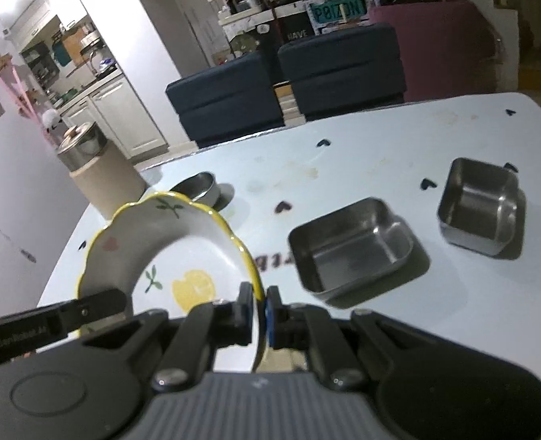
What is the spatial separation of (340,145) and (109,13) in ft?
7.206

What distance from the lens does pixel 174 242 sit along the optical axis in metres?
0.191

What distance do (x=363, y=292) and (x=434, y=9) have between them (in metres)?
1.887

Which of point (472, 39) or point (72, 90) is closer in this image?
point (472, 39)

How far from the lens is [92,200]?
63.8 cm

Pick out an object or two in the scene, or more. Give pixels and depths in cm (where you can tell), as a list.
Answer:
- round steel bowl (198, 187)
- steel lid (83, 144): 54.8 cm

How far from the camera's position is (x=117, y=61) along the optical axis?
1908 millimetres

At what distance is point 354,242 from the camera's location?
0.403 m

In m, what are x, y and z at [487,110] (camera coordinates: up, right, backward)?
(0.236, 0.471, -0.485)

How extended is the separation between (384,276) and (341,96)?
0.775 meters

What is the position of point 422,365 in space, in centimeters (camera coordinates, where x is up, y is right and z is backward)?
(-3.4, 3.6, -5.7)

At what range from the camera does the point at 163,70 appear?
1.993m

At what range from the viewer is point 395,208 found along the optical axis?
0.417 metres

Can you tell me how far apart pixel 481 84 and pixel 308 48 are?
1.661 metres

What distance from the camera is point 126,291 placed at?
19.2 centimetres

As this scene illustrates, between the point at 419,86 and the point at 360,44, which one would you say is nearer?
the point at 360,44

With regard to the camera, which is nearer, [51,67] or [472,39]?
[472,39]

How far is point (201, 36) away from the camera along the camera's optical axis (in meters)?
2.201
